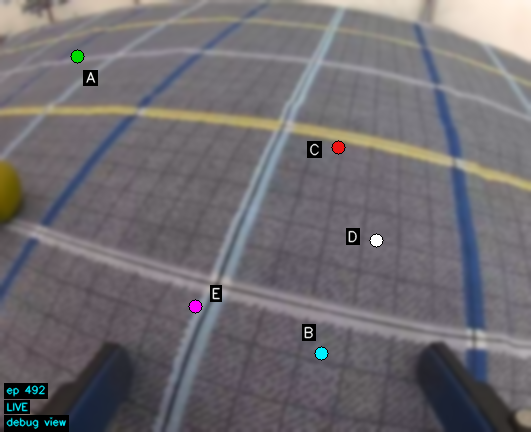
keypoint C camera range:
0.184 m.
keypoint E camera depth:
0.123 m.
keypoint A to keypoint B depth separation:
0.222 m.
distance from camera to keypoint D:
0.141 m.
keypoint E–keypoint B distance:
0.049 m.
